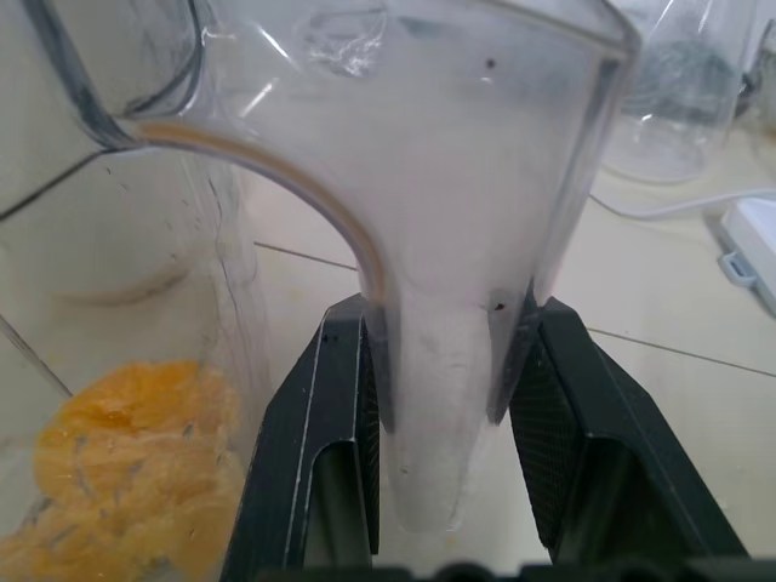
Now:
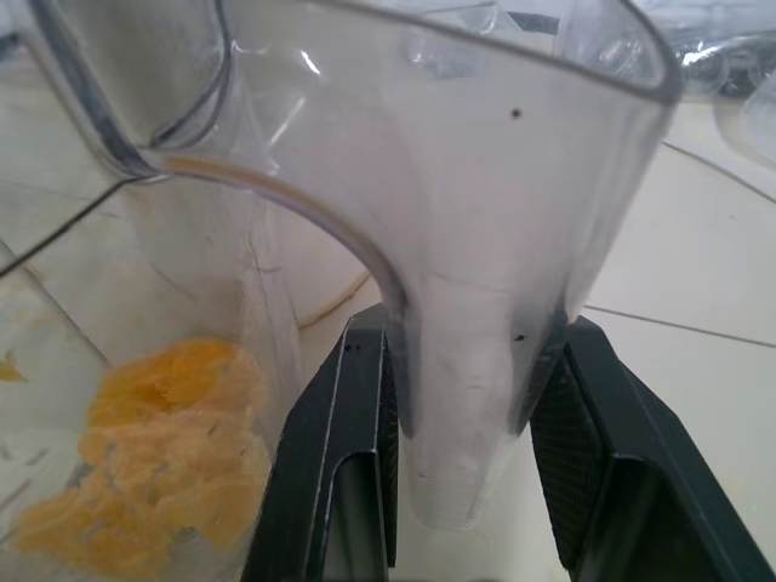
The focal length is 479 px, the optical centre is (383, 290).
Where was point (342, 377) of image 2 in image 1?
on the gripper
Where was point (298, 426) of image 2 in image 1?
on the gripper
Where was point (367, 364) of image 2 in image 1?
on the gripper
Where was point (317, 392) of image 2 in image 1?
on the gripper
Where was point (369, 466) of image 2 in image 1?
on the gripper
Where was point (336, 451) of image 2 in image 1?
on the gripper
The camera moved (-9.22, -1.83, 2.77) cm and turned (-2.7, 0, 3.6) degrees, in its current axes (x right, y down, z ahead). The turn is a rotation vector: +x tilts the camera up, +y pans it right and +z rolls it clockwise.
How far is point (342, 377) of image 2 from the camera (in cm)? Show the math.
In image 1: it moves with the camera, so can't triangulate
Estimated depth ≈ 6.8 cm
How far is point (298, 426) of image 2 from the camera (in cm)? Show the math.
In image 1: it moves with the camera, so can't triangulate
Estimated depth ≈ 6.2 cm
